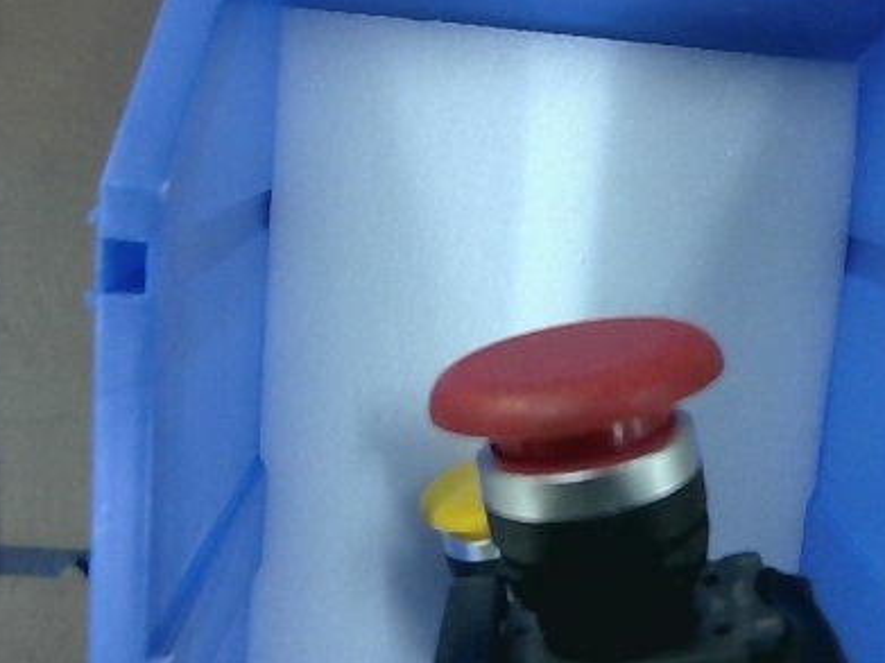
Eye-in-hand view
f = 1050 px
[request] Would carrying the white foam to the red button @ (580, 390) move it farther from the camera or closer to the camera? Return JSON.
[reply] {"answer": "closer"}
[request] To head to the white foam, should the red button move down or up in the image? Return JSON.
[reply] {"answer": "up"}
